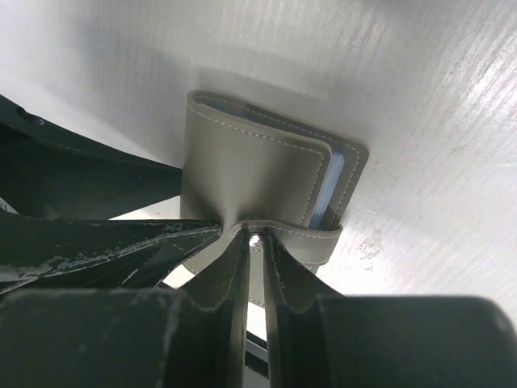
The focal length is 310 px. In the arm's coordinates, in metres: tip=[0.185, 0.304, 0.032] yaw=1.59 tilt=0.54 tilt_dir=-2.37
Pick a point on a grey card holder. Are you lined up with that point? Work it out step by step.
Grey card holder: at (261, 169)
Where the gripper would land: (259, 227)
Offset right in the picture ≈ 0.000 m
Offset up in the picture ≈ 0.029 m
Picture right, in the arm's axes = (cos(yaw), sin(yaw)) = (cos(1.59), sin(1.59)) = (-0.019, 1.000)
Picture up, in the arm's axes = (-sin(yaw), cos(yaw)) = (-1.000, -0.019)
Move = offset right · picture right + offset up · picture up = 0.000 · (-0.019, 1.000) + 0.029 · (-1.000, -0.019) = (-0.029, -0.001) m
Target = tip + move = (0.185, 0.304) + (-0.029, -0.001) = (0.156, 0.303) m
Distance to move = √((-0.029)² + (-0.001)²) = 0.029 m
Lined up (within 0.02 m)? 0.029 ≥ 0.02, so no
